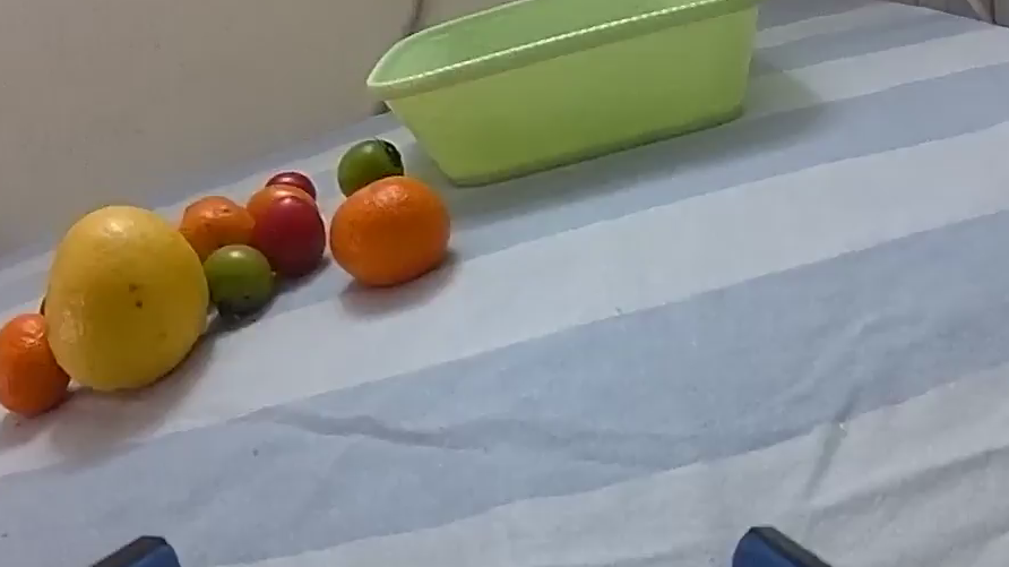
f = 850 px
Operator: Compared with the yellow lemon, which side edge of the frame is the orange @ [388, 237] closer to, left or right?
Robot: right
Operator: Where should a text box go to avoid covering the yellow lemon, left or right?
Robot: right
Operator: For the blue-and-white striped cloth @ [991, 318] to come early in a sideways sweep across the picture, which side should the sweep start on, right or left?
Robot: right
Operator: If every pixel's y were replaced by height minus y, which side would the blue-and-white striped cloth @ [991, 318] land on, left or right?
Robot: right
